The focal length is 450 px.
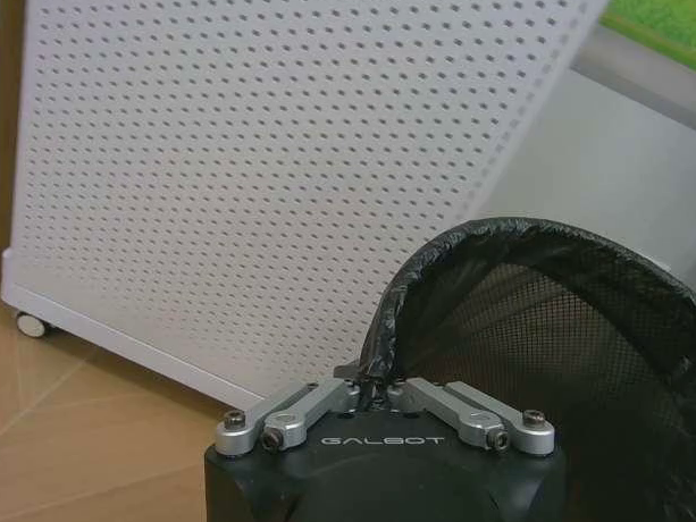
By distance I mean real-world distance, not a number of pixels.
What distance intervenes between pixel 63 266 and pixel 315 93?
0.44 m

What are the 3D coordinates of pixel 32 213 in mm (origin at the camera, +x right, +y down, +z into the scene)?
(-433, -65, 608)

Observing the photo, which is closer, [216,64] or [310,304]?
[216,64]

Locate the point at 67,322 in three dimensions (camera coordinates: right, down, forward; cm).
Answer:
(-42.4, 9.4, 66.9)

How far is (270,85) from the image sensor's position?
485mm

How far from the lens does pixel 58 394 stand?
637 mm

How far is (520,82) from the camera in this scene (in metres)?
0.45

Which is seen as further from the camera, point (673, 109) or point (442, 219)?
point (673, 109)

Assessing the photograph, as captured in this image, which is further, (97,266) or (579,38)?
(97,266)

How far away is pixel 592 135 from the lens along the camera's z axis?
2.938 ft

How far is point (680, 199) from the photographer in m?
0.92

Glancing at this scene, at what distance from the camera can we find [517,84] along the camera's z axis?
0.45m

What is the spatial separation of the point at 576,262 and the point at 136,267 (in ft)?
1.80

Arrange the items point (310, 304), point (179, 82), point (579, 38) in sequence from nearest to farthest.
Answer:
1. point (579, 38)
2. point (179, 82)
3. point (310, 304)

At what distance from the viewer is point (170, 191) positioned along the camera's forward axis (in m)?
0.56

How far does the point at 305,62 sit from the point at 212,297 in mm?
324

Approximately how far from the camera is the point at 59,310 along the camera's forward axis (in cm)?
66.3

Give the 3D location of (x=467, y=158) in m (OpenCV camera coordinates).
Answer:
(0.128, -0.110, 0.484)

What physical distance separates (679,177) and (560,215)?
23.1cm

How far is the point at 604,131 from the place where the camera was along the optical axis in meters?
0.89

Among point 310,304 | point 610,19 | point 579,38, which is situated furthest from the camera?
point 610,19

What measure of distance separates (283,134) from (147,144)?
0.563 feet
